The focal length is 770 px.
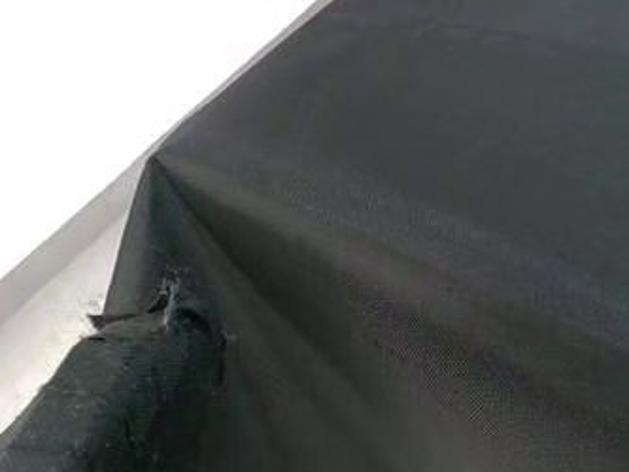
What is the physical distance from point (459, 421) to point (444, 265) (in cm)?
3.3

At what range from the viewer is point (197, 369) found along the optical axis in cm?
8.9

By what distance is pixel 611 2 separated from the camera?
7.61 inches

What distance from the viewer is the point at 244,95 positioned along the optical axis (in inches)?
8.66

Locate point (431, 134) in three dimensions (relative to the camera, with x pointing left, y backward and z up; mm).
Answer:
(-27, -177, 23)

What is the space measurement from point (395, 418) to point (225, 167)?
7.5 centimetres

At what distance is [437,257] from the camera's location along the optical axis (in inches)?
5.76

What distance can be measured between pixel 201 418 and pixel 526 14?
155 mm

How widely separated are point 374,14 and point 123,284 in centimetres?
10.6

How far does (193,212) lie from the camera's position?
20.5 centimetres

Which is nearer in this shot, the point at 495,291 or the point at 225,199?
the point at 495,291

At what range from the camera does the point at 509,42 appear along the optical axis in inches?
7.64

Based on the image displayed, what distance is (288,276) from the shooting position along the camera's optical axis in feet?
0.597

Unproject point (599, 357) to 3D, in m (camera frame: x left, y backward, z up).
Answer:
(-0.045, -0.116, -0.019)

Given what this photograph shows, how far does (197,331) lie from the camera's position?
0.093 metres

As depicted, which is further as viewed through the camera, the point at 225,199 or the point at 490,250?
the point at 225,199

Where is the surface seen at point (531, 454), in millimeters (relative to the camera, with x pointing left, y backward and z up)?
(-39, -133, -39)

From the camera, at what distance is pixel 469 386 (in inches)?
5.63

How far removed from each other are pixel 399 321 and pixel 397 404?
0.024m
